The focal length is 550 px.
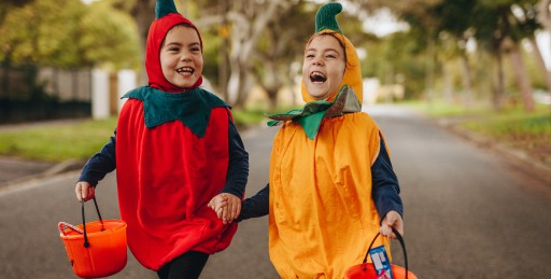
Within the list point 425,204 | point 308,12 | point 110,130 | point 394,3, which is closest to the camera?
point 425,204

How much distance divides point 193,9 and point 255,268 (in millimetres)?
38296

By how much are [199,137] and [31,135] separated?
503 inches

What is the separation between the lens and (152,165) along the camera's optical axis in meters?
2.44

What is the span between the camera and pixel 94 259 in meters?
2.38

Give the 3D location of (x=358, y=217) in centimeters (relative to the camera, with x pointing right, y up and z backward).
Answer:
(34, -31, -223)

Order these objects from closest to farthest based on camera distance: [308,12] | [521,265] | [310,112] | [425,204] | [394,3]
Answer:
[310,112] < [521,265] < [425,204] < [394,3] < [308,12]

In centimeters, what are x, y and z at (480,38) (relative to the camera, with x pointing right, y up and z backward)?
(1022, 504, -2751)

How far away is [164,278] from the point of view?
2.53 meters

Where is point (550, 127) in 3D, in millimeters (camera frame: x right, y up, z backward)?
(8310, 357, -16630)

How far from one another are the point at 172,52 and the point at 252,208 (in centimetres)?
78

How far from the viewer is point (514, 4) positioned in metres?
22.6

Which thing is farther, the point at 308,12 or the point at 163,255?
the point at 308,12

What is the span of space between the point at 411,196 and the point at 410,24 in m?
23.4

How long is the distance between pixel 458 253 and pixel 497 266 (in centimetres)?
42

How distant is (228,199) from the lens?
2.30 metres

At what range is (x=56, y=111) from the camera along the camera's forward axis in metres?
20.7

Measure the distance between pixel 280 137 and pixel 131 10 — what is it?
15.5 meters

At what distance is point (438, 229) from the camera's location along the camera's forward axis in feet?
19.5

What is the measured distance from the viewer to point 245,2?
2603 cm

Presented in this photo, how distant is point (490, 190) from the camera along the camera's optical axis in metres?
8.53

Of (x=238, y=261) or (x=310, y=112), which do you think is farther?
(x=238, y=261)

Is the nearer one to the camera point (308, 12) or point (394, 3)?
point (394, 3)
